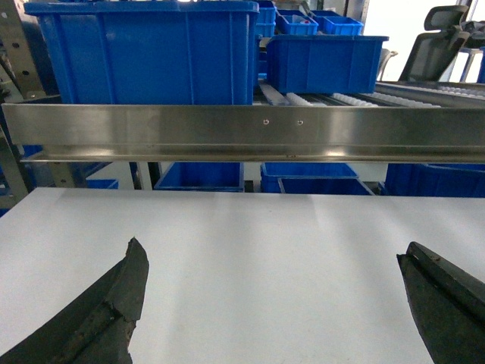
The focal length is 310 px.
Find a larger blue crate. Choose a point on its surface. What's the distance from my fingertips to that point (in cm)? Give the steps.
Where the fingertips would meet: pixel (276, 258), depth ~ 10.0 cm
Larger blue crate: pixel (145, 49), depth ~ 47.8 cm
Ahead = object depth - fingertip depth = 47.8 - 10.0 = 37.8 cm
Right of the fingertips ~ -17.4 cm
Down from the fingertips ~ -24.3 cm
Straight-line distance = sqrt(ahead**2 + right**2 + down**2) = sqrt(37.8**2 + (-17.4)**2 + (-24.3)**2) = 48.2 cm
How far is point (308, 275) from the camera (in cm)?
43.6
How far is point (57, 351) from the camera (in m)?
0.067
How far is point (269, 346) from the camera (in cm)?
34.3
